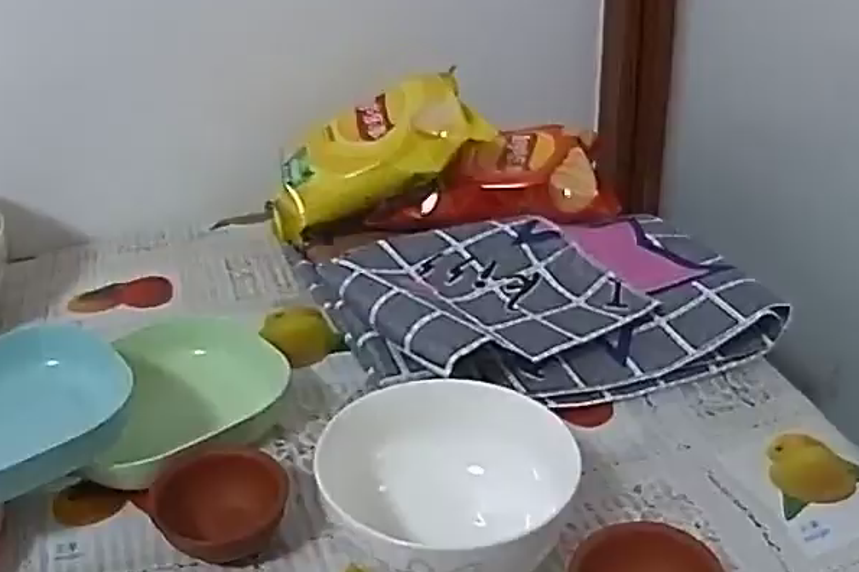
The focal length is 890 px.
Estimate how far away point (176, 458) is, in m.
0.441
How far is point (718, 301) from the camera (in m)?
0.561
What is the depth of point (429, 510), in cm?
45.0
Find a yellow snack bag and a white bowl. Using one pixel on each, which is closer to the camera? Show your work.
Yellow snack bag: pixel (402, 137), depth: about 65.2 cm
White bowl: pixel (442, 483), depth: about 45.5 cm
Comparison: 45.5 < 65.2
Closer: white bowl
